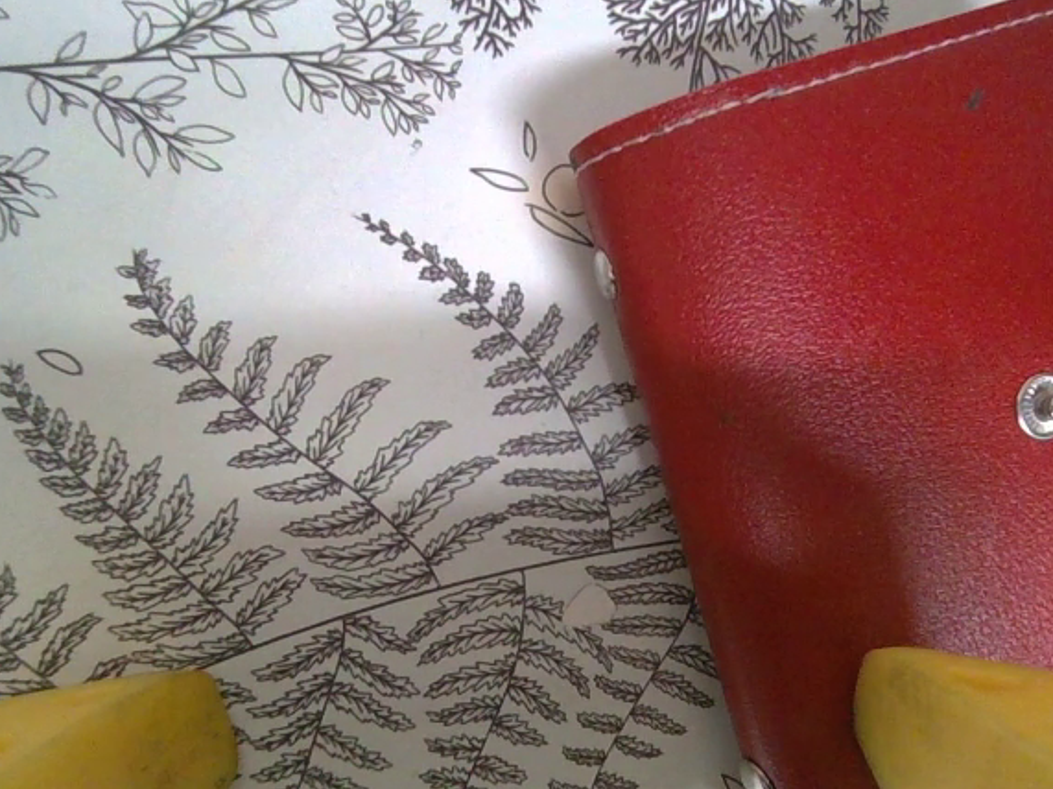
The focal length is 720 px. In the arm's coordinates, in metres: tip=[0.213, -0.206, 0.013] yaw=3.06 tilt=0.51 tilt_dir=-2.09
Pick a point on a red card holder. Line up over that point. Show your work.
Red card holder: pixel (858, 238)
Going straight down, the gripper lands at: (542, 661)
Gap right in the image ≈ 0.037 m
Gap up in the image ≈ 0.055 m
Image right, in the arm's axes = (cos(yaw), sin(yaw)) = (cos(3.06), sin(3.06)) = (-0.997, 0.082)
Image up, in the arm's axes = (-sin(yaw), cos(yaw)) = (-0.082, -0.997)
Move = gap right × image right + gap up × image up = 0.037 × (-0.997, 0.082) + 0.055 × (-0.082, -0.997) = (-0.041, -0.052) m
Target = tip + move = (0.213, -0.206) + (-0.041, -0.052) = (0.172, -0.258) m
Length of the move = √((-0.041)² + (-0.052)²) = 0.066 m
Lined up before the move (within 0.02 m)? 0.066 ≥ 0.02, so no
